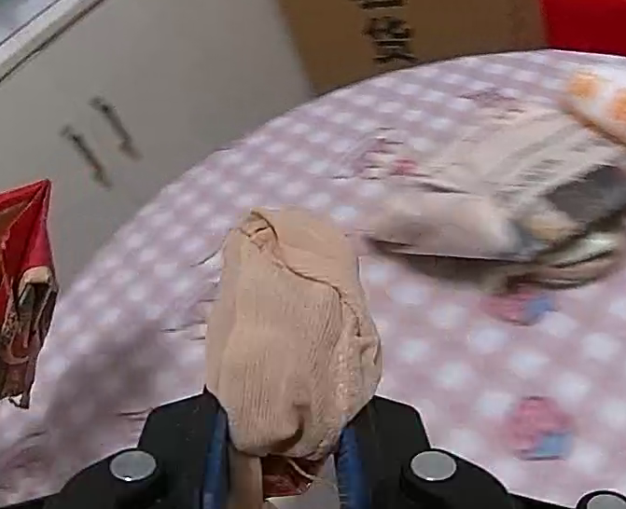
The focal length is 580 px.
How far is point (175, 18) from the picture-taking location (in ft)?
2.980

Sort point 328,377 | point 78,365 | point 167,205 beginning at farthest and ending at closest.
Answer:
point 167,205 > point 78,365 > point 328,377

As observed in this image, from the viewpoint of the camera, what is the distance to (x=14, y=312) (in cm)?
20.6

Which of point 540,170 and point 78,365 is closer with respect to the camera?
point 540,170

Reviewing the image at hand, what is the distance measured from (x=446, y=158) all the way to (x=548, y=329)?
130mm

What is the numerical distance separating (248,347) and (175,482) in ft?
0.107

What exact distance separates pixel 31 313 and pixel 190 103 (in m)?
0.829

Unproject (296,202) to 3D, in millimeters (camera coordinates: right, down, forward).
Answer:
(-11, -33, 369)

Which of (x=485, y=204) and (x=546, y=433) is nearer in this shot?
(x=546, y=433)

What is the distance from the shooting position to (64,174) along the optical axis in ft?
2.635

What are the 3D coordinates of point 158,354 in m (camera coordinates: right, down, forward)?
(-0.088, 0.058, 0.318)

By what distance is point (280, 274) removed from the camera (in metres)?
0.117

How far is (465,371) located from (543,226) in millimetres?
74

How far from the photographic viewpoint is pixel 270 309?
112mm

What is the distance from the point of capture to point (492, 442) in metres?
0.224

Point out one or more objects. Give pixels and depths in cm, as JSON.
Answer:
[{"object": "beige stocking", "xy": [295, 329], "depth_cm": 10.9}]

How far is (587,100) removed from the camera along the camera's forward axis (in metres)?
0.285

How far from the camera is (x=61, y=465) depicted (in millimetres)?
281
